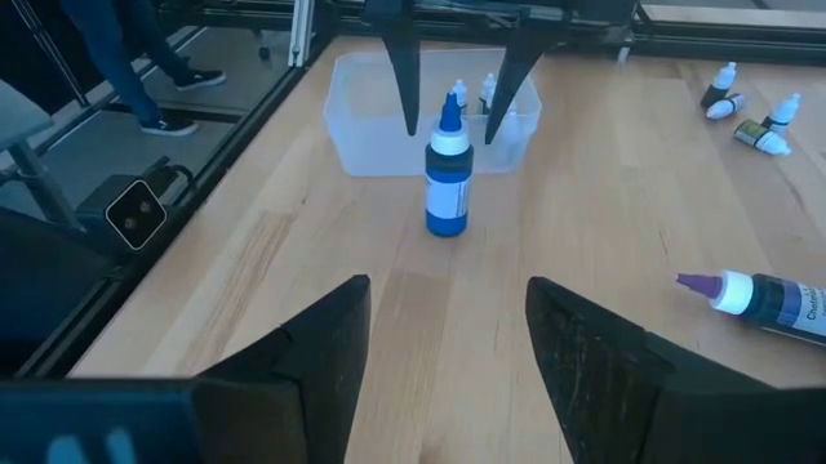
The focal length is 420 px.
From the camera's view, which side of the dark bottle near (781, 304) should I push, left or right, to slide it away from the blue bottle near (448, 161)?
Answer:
Left.
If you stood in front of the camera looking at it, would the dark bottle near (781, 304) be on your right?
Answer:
No.
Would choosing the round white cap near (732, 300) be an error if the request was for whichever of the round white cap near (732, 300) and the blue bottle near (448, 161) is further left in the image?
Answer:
Yes.
